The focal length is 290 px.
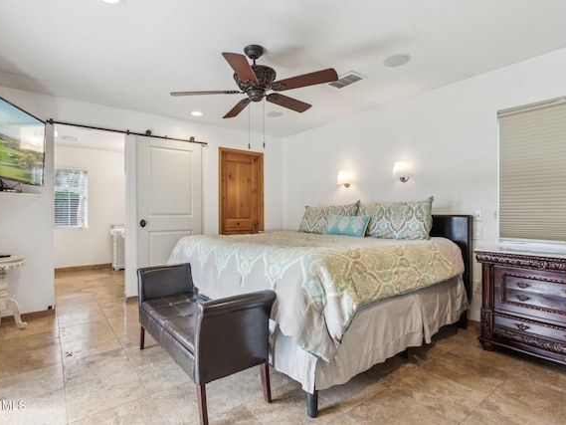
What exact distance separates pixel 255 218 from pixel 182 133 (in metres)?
1.83

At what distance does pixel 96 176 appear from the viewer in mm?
5782

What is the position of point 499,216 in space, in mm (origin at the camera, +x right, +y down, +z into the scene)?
(2064, 38, 2889)

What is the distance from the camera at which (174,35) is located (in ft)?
7.34

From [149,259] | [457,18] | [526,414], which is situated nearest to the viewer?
[526,414]

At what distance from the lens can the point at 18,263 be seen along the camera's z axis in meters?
2.86

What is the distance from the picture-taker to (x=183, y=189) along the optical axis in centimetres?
427

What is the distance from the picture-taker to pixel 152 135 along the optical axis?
158 inches

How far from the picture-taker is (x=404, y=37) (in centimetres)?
234

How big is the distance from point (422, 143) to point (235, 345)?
9.96 feet

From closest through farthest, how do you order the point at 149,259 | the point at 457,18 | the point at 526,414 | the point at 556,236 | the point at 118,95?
the point at 526,414
the point at 457,18
the point at 556,236
the point at 118,95
the point at 149,259

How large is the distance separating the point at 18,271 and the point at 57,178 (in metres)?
2.99

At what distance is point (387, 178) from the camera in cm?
382

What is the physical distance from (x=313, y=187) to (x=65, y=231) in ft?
15.7

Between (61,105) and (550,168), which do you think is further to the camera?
(61,105)

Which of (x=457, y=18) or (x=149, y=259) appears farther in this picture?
(x=149, y=259)

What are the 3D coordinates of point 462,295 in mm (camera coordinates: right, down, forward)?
(1714, 793, 2894)

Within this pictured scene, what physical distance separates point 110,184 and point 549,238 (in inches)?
267

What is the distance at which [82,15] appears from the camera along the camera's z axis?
199cm

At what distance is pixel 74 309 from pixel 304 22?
3940 mm

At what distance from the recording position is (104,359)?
2.28 m

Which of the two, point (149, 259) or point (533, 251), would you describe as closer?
point (533, 251)

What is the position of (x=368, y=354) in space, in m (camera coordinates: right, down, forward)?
(0.56, 0.94, 1.97)
